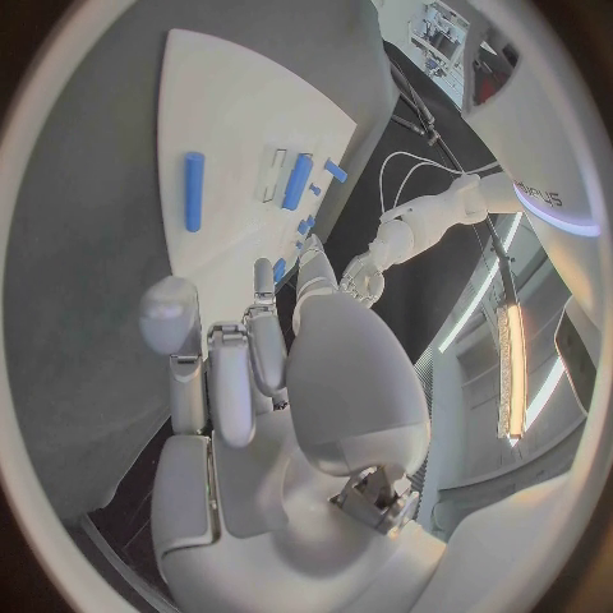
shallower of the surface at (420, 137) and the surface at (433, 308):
the surface at (420, 137)
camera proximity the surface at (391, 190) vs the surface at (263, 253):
the surface at (263, 253)
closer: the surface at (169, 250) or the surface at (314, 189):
the surface at (169, 250)
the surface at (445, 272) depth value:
874 mm
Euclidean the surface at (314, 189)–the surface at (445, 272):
1080 mm
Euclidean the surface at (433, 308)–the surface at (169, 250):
1366 mm
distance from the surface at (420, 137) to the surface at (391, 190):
242 mm
